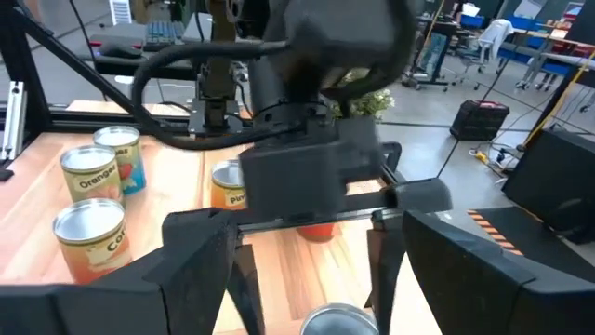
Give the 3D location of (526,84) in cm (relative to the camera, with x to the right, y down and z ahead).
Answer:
(376.6, -138.2, 483.8)

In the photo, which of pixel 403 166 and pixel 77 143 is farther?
pixel 403 166

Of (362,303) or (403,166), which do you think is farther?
(403,166)

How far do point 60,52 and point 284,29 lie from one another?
62.0cm

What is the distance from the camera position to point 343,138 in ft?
0.48

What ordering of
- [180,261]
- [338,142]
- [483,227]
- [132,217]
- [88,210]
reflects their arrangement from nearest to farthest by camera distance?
[180,261] → [338,142] → [88,210] → [132,217] → [483,227]

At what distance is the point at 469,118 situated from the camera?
3.11 meters

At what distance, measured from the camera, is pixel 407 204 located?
184 millimetres

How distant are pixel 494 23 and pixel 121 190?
5806 millimetres

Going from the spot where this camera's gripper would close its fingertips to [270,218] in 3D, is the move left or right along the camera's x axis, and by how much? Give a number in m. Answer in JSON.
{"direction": "left", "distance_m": 0.023}

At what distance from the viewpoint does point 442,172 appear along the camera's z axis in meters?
2.59

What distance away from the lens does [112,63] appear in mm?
904

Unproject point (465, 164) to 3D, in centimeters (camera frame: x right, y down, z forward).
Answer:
(159.3, -4.6, 280.1)

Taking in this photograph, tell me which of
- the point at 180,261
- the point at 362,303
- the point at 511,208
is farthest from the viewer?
the point at 511,208

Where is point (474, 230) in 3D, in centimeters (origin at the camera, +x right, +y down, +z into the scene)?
(117.9, 40.2, 196.3)

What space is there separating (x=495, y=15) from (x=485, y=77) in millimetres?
1007

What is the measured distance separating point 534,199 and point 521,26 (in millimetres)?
4226

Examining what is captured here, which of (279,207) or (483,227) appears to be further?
(483,227)

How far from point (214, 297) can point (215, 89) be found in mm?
615

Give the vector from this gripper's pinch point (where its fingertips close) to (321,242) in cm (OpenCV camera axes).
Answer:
(3.1, 10.1, 38.0)

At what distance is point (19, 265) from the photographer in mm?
374

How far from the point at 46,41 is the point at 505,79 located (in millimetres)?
6374

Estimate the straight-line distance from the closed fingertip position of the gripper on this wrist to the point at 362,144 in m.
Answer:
0.06

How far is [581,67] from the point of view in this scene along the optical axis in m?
2.21

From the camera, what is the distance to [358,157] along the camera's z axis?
0.15 m

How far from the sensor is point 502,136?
3.44 metres

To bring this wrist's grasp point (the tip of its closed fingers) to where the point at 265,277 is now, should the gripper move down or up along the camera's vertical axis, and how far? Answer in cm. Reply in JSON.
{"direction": "down", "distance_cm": 13.2}
